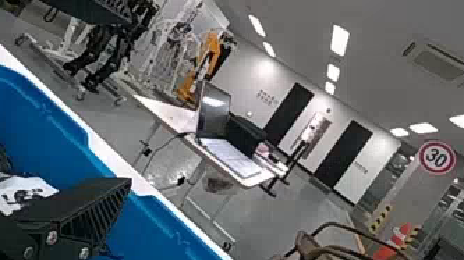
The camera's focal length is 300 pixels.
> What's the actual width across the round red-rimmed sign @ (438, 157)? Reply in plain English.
The round red-rimmed sign @ (438, 157) is roughly 0.50 meters across.
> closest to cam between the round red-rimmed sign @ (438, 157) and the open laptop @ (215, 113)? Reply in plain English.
In the depth comparison of the round red-rimmed sign @ (438, 157) and the open laptop @ (215, 113), the closer one is the open laptop.
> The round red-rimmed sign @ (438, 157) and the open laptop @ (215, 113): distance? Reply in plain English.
The straight-line distance between the round red-rimmed sign @ (438, 157) and the open laptop @ (215, 113) is 4.10 meters.
